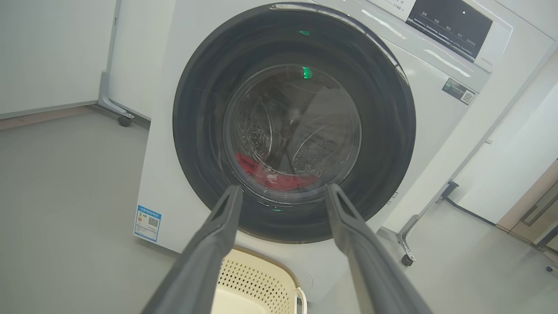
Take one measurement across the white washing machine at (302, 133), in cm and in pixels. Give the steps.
Real span ≈ 58.6 cm
Endpoints: (154, 104), (430, 159)
Span in the image = sqrt((430 - 154)^2 + (159 - 104)^2) = 281 px
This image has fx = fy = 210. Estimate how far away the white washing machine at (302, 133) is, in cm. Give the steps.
Distance from the camera = focal length * real span / span in the image = 210 * 58.6 / 281 = 43.8 cm
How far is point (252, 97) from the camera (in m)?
0.44
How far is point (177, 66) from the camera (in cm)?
41.1
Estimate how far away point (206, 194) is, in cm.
46.4
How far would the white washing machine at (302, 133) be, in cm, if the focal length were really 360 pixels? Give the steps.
Distance from the camera = focal length * real span / span in the image = 360 * 58.6 / 281 = 75.1 cm
